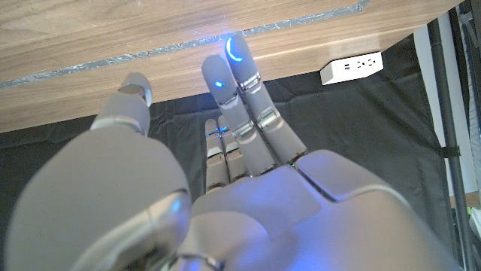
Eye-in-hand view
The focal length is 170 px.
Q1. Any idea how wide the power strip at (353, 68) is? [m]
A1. 0.060

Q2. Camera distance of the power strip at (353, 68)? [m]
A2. 0.459

